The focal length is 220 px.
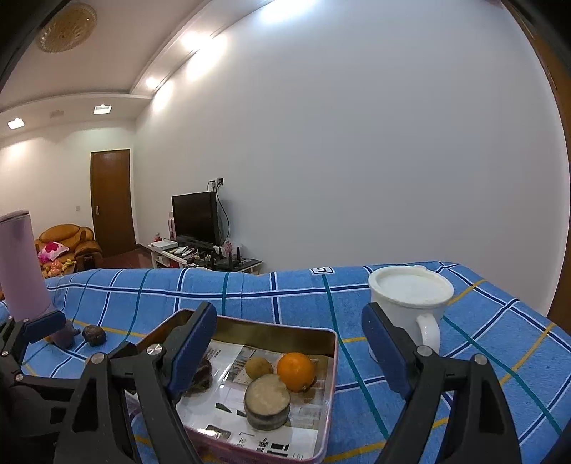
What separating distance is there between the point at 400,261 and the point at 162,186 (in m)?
2.90

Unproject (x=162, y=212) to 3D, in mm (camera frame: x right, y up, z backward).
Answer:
(-1753, 459, -2671)

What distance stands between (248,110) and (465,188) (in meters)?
1.55

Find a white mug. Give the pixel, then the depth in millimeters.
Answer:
(410, 300), 174 millimeters

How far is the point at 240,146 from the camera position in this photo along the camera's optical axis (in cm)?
157.2

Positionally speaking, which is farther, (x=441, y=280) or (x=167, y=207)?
(x=167, y=207)

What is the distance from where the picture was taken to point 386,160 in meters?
0.99

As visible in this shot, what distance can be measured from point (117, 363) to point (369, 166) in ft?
3.97

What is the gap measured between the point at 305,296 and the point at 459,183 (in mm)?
1005

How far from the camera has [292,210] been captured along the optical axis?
1.40 meters

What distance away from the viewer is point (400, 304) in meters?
0.18

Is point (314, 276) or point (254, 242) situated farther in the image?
point (254, 242)

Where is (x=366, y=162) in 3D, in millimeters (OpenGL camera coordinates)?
(420, 443, -1061)

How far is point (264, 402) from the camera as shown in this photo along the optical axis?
0.14m

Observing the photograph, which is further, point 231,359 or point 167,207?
point 167,207

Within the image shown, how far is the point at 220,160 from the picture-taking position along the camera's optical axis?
5.695 ft

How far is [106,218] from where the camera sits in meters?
3.15

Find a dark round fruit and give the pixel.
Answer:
[93, 336]

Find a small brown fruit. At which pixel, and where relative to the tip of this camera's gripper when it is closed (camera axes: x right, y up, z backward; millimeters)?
(259,368), offset (-29, -80, -56)

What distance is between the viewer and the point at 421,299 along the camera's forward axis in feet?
0.58
